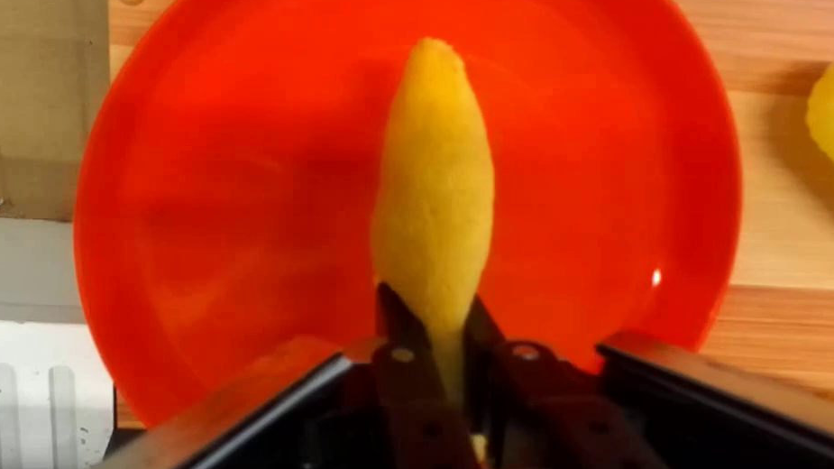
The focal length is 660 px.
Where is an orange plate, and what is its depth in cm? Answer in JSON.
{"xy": [232, 165], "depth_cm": 19.6}
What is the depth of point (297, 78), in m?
0.189
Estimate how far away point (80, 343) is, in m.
0.221
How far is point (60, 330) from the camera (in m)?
0.219
